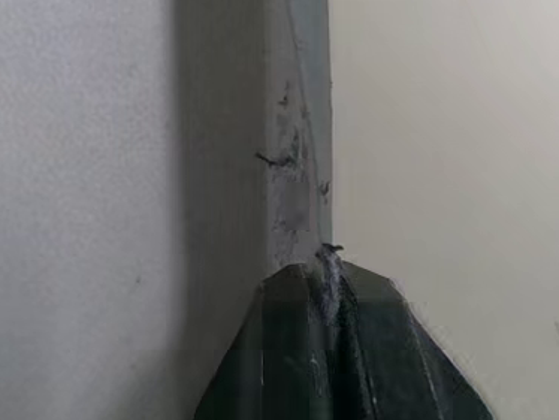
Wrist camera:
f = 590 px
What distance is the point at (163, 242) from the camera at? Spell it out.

eleven centimetres

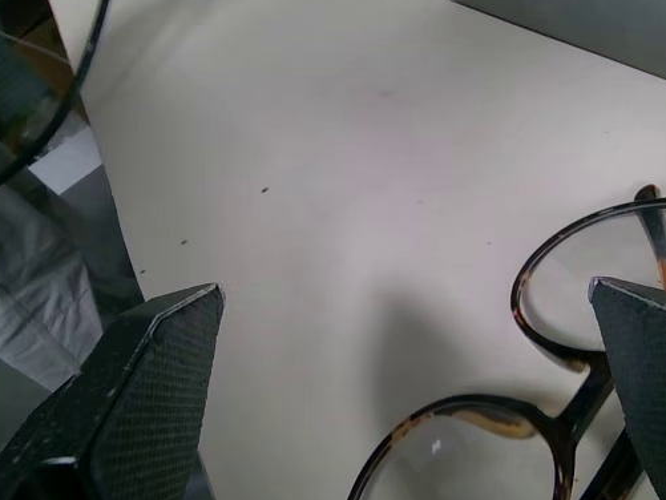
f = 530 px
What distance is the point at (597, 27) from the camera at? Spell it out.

seventeen centimetres

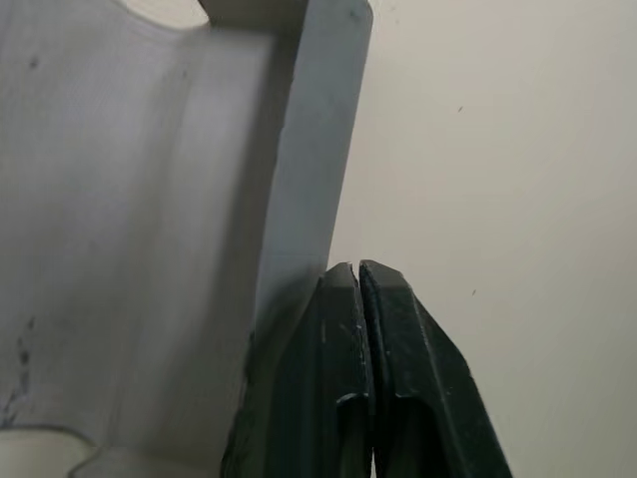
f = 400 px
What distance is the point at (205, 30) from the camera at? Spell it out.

fourteen centimetres

